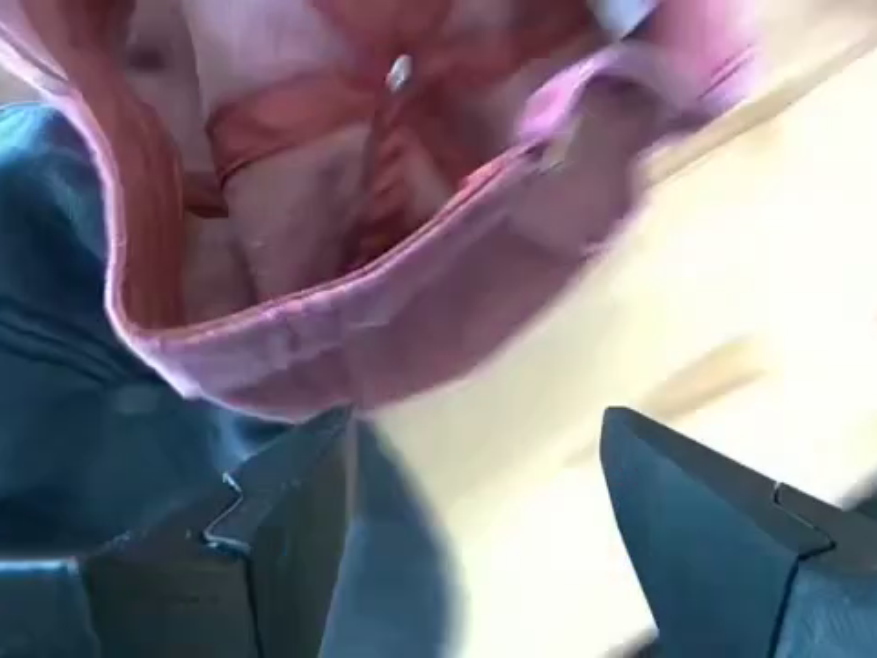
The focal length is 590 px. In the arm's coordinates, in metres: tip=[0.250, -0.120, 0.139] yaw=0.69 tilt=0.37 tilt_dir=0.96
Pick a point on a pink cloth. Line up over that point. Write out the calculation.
Pink cloth: at (366, 152)
Spot straight below the gripper: (405, 358)
Gap right in the picture ≈ 0.009 m, ignoring height (the point only appears left of the landing spot because of the viewpoint)
Gap up in the picture ≈ 0.057 m
Picture right, in the arm's axes = (cos(yaw), sin(yaw)) = (cos(0.69), sin(0.69)) = (0.771, 0.637)
Picture up, in the arm's axes = (-sin(yaw), cos(yaw)) = (-0.637, 0.771)
Move = gap right × picture right + gap up × picture up = 0.009 × (0.771, 0.637) + 0.057 × (-0.637, 0.771) = (-0.029, 0.050) m
Goal = tip + move = (0.250, -0.120) + (-0.029, 0.050) = (0.221, -0.070) m
Length of the move = √((-0.029)² + 0.050²) = 0.058 m
Lined up before the move (within 0.02 m)? 0.058 ≥ 0.02, so no
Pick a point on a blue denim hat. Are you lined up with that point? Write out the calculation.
Blue denim hat: at (24, 439)
Spot straight below the gripper: (405, 358)
Gap right in the picture ≈ -0.108 m
Gap up in the picture ≈ -0.032 m
Picture right, in the arm's axes = (cos(yaw), sin(yaw)) = (cos(0.69), sin(0.69)) = (0.771, 0.637)
Picture up, in the arm's axes = (-sin(yaw), cos(yaw)) = (-0.637, 0.771)
Move = gap right × picture right + gap up × picture up = -0.108 × (0.771, 0.637) + (-0.032) × (-0.637, 0.771) = (-0.063, -0.093) m
Goal = tip + move = (0.250, -0.120) + (-0.063, -0.093) = (0.187, -0.213) m
Length of the move = √((-0.063)² + (-0.093)²) = 0.112 m
Lined up (within 0.02 m)? 0.112 ≥ 0.02, so no
